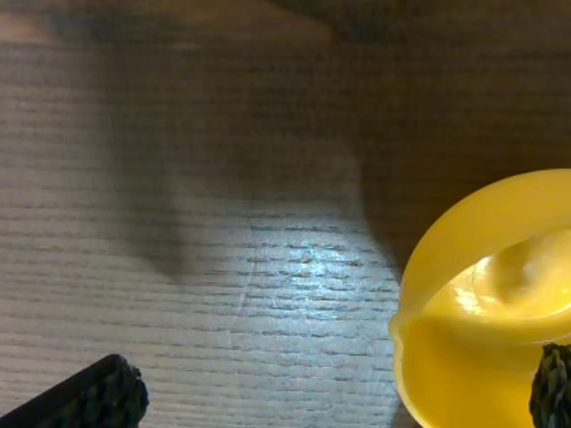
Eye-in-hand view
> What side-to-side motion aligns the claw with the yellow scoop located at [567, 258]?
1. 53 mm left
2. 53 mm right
2.
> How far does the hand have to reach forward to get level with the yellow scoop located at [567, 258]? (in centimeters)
2.0 cm
